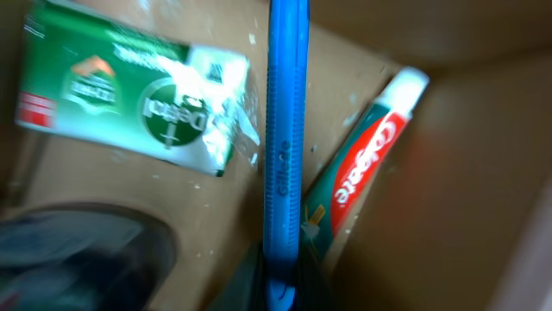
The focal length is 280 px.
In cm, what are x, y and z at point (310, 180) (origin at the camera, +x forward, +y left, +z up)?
(15.9, -1.9, -1.3)

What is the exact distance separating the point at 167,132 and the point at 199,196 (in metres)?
0.046

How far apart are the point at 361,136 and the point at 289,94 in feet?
0.286

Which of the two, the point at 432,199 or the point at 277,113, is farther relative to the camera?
the point at 432,199

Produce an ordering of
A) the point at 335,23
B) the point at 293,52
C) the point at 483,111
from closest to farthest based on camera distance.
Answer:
the point at 293,52 → the point at 483,111 → the point at 335,23

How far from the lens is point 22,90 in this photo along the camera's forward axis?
112 millimetres

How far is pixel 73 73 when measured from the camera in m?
0.112

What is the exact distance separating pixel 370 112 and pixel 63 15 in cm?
14.4

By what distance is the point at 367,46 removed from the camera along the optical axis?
149 mm

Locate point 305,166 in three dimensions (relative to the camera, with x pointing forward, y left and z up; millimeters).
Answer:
(158, -16, -6)

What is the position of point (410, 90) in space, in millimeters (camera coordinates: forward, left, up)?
(145, -70, 34)

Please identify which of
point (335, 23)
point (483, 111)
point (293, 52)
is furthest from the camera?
point (335, 23)

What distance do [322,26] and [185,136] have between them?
9.0cm

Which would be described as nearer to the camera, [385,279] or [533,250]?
[533,250]

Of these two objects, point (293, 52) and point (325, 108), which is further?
point (325, 108)

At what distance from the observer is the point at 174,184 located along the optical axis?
0.494ft

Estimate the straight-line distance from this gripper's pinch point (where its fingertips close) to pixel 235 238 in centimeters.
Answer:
6.9

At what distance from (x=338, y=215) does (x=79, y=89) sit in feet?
0.434

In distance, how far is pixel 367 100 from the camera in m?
0.157

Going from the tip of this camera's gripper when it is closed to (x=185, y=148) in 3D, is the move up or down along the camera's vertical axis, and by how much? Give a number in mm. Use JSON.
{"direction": "up", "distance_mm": 37}

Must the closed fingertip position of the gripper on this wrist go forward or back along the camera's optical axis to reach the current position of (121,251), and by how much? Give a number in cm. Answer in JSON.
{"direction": "forward", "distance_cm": 2.2}

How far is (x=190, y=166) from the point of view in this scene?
12.7cm

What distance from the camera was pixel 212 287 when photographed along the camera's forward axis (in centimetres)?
16.2

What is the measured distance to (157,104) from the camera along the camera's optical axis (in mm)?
117

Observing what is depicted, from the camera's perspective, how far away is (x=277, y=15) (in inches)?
2.72

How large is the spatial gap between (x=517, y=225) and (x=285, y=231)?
0.224 feet

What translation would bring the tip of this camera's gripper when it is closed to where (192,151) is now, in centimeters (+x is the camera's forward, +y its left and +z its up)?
(2.8, 3.6, 3.6)
